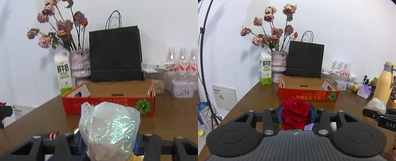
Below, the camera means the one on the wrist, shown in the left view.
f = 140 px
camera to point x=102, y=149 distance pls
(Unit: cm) ~9.6cm
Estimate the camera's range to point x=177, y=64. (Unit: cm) ~61.4cm
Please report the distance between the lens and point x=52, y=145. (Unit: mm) ~88mm
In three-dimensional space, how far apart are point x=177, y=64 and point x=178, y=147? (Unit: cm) ~64.9cm
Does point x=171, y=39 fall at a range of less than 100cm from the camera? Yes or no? yes
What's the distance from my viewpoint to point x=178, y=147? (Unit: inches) ~2.7in
